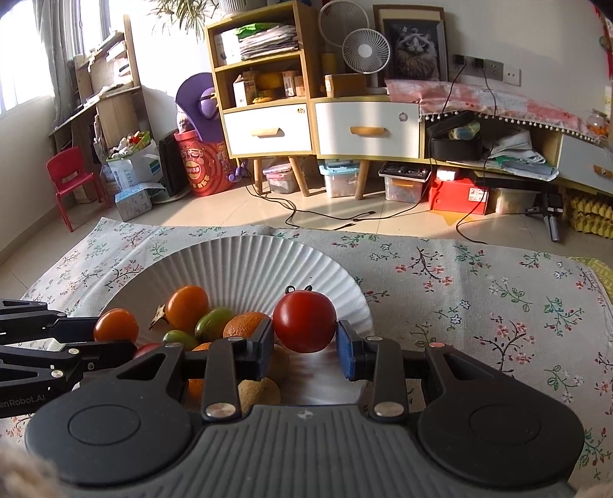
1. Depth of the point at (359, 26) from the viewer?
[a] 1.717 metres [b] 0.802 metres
[b] 0.802 metres
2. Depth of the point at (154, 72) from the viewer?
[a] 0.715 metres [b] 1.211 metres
[b] 1.211 metres
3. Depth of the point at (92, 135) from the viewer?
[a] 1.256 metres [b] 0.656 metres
[a] 1.256 metres
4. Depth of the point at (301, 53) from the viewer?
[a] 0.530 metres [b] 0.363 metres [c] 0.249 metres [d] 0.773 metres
[d] 0.773 metres
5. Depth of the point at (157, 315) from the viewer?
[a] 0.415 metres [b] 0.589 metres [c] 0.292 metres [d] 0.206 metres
[d] 0.206 metres
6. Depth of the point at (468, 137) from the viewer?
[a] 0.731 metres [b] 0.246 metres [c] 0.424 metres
[a] 0.731 metres
